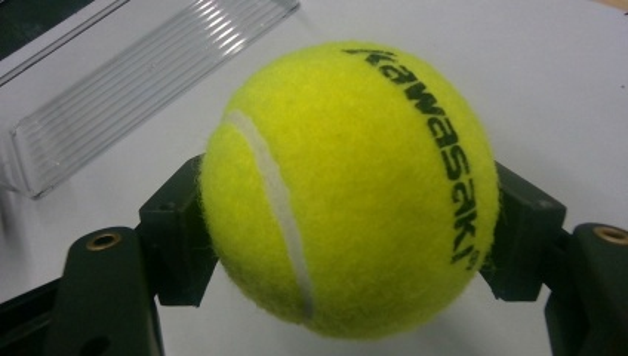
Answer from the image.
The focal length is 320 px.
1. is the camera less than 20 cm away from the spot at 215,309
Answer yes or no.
Yes.
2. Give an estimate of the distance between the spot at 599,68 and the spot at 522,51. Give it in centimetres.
Roughly 3.9 cm.
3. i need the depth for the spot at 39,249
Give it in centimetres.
Roughly 20.8 cm.
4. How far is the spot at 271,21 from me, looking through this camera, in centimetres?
Roughly 25.8 cm.
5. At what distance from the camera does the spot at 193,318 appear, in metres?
Roughly 0.166 m.
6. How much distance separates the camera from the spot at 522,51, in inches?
Roughly 7.6 in.
